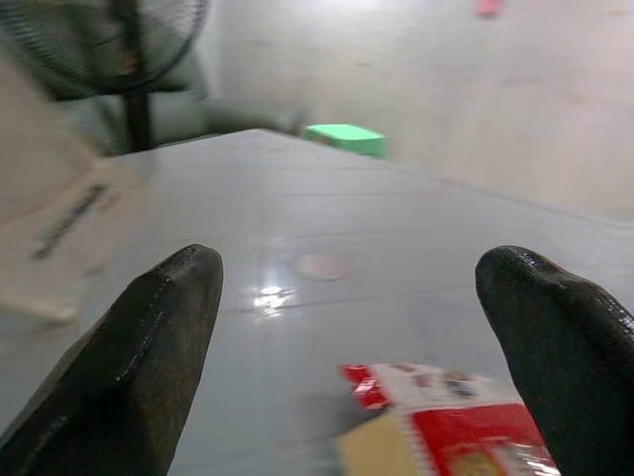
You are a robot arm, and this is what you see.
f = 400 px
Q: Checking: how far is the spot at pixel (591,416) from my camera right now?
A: 64 millimetres
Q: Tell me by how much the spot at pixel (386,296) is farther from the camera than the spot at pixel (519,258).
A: 245 millimetres
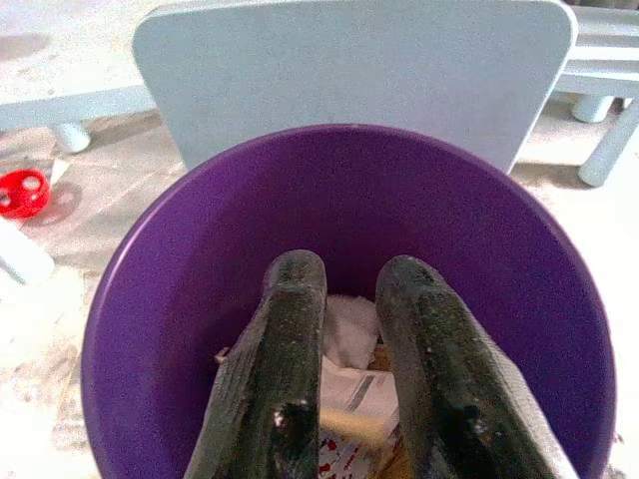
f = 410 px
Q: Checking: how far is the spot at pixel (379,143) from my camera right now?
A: 303 millimetres
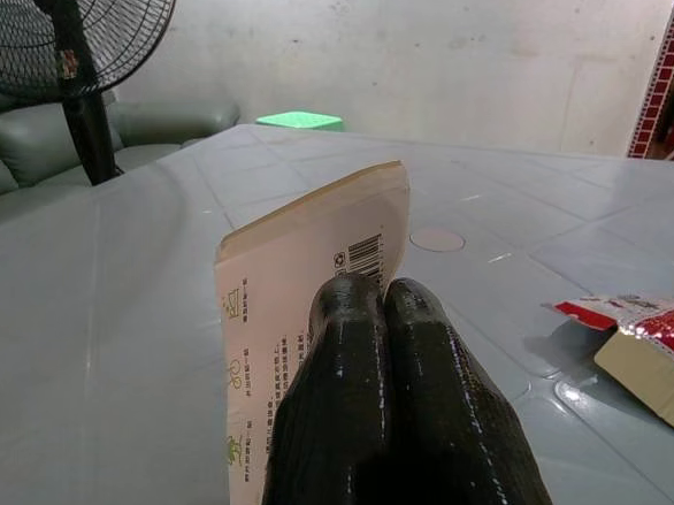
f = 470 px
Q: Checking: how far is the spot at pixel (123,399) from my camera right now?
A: 234 millimetres
